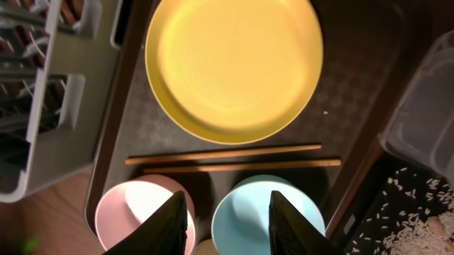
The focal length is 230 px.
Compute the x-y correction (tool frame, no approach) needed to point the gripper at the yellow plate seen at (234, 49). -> Right: 0.01 meters, up: 0.04 meters
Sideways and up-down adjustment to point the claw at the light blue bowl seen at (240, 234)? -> Right: 0.02 meters, down: 0.18 meters
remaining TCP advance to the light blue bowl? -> 0.14 meters
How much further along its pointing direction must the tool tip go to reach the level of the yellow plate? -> 0.19 meters
